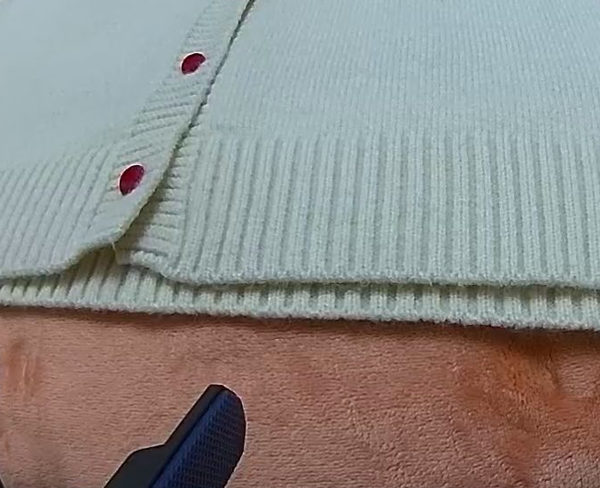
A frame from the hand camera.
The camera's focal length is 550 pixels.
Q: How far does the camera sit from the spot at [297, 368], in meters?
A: 0.158 m
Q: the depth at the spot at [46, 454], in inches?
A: 6.4 in
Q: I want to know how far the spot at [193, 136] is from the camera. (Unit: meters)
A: 0.212 m
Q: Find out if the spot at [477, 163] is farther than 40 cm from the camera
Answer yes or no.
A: no
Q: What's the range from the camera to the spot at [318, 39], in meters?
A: 0.239 m
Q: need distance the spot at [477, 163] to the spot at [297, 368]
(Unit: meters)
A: 0.088 m
